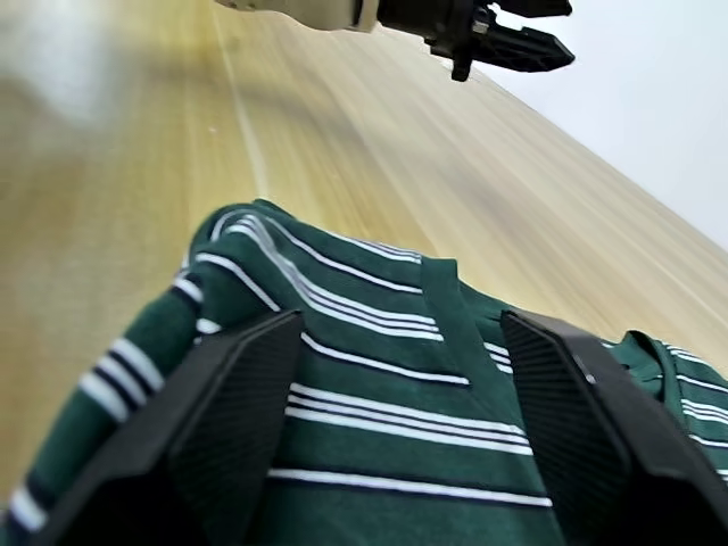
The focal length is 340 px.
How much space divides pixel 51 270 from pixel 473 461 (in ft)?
0.575

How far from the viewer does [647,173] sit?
0.593 metres

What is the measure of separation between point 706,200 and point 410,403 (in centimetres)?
67.8

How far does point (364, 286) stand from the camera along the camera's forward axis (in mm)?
161

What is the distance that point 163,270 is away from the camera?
14.7 centimetres

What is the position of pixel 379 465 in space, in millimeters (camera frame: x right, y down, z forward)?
(4, 58, 114)

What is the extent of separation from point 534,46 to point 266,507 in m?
0.328

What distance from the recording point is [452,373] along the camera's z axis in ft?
0.487

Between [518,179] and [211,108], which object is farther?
[518,179]

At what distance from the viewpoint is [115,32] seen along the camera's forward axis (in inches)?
10.75

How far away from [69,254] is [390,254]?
13.9 cm

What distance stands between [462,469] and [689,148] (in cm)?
70.6

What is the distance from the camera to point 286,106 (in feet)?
0.973

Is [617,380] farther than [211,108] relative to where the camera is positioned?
No

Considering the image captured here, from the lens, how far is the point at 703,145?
0.532m

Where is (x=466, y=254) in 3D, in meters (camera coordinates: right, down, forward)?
(0.071, -0.027, 0.248)

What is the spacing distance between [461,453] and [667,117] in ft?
2.395

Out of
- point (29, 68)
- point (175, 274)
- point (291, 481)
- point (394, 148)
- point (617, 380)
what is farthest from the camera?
point (394, 148)

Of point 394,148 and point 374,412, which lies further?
point 394,148

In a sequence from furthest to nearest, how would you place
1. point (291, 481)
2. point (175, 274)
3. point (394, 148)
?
1. point (394, 148)
2. point (175, 274)
3. point (291, 481)

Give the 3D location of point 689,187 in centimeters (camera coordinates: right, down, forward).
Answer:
(51.7, -16.8, 54.9)

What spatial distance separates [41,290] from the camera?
12.7 cm

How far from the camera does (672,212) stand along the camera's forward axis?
573 mm
